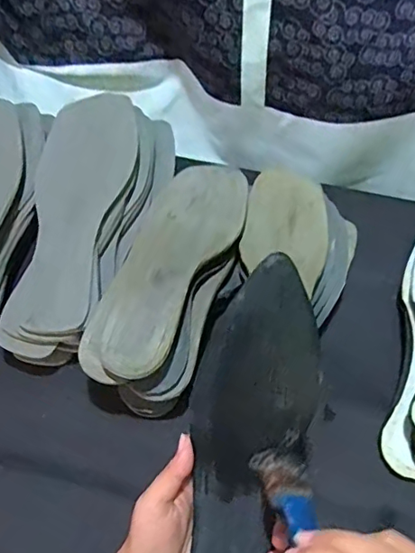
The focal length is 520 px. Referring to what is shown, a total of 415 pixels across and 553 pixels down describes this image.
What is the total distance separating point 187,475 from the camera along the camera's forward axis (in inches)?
12.95

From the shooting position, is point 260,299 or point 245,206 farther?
point 245,206

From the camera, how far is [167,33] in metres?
0.747

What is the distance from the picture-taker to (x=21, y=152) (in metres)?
0.557

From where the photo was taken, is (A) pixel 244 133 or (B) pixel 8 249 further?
(A) pixel 244 133

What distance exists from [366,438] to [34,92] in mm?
644

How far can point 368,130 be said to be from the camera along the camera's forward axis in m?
0.754

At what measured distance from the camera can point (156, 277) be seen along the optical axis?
0.444m

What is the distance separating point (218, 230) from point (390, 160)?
0.391m

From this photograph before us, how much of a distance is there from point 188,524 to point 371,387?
213 mm

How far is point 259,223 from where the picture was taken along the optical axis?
0.516m

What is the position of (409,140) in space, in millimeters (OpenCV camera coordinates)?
(266, -164, 763)

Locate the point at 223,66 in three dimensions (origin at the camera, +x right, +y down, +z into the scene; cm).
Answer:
(1.9, -23.2, 70.4)

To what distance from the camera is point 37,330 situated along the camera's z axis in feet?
1.442

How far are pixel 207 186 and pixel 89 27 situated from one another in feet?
1.181

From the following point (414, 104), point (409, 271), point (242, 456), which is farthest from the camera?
point (414, 104)

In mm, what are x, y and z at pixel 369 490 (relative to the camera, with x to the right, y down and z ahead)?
(135, 177, 404)

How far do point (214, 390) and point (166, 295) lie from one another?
11.7 cm

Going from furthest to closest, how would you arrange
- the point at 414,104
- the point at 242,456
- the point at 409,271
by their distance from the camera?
the point at 414,104, the point at 409,271, the point at 242,456

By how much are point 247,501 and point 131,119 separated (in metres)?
0.370

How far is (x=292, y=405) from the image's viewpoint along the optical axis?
328 millimetres

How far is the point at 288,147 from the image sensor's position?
2.523 ft

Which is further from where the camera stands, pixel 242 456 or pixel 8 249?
pixel 8 249
